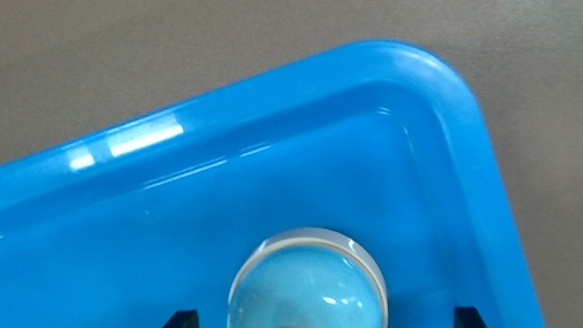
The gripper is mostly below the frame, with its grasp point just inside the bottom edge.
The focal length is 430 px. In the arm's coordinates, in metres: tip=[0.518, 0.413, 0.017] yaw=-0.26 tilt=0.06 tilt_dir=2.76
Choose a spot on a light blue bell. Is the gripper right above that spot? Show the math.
Light blue bell: at (307, 314)
Where the gripper would land: (326, 316)
Gap right in the image ≈ -0.005 m
Gap up in the image ≈ 0.009 m
Image right, in the arm's axes = (cos(yaw), sin(yaw)) = (cos(-0.26), sin(-0.26)) = (0.966, -0.257)
Image up, in the arm's axes = (-sin(yaw), cos(yaw)) = (0.257, 0.966)
Move = gap right × image right + gap up × image up = -0.005 × (0.966, -0.257) + 0.009 × (0.257, 0.966) = (-0.003, 0.010) m
Goal = tip + move = (0.518, 0.413) + (-0.003, 0.010) = (0.515, 0.423) m
Distance to move = √((-0.003)² + 0.010²) = 0.010 m
Lined up (within 0.02 m)? 0.010 < 0.02, so yes
